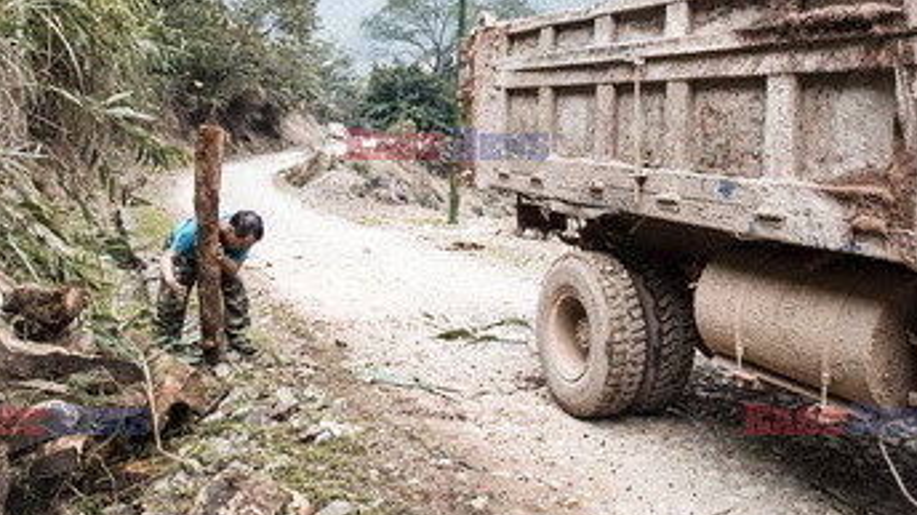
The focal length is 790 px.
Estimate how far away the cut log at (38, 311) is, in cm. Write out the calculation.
Opposite edges: (1, 309), (83, 309)
Real span ≈ 34.4 cm
Span in pixels = 83 − 1 = 82 px
Distance = focal length × real span ÷ span in pixels = 790 × 34.4 ÷ 82 = 331.4 cm
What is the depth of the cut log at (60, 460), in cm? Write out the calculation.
Opposite edges: (26, 466), (86, 446)
Real span ≈ 23.1 cm
Span in pixels = √((86 − 26)² + (466 − 446)²) = 63 px
Distance = focal length × real span ÷ span in pixels = 790 × 23.1 ÷ 63 = 289.7 cm
